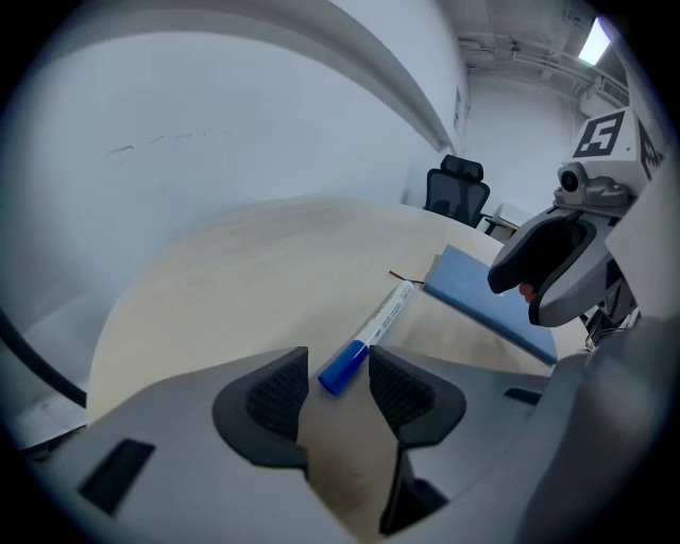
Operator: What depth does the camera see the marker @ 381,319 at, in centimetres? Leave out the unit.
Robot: 13.8
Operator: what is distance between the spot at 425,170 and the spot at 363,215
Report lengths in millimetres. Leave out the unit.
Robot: 1737
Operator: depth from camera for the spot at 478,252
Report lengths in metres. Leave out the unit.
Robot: 0.337
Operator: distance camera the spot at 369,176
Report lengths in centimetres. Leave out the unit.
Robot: 93.5
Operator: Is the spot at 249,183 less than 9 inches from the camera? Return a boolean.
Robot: False
